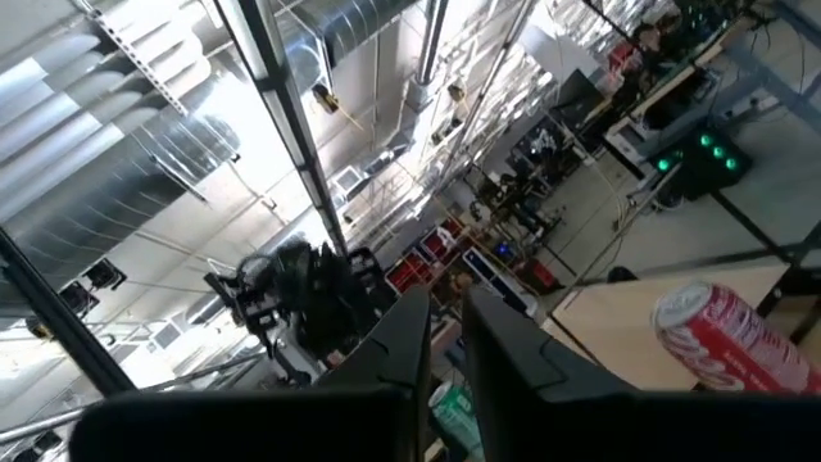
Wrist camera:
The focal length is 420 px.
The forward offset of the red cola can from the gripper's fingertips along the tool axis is 0.14 meters.
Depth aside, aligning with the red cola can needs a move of 0.22 meters right and 0.13 meters down.
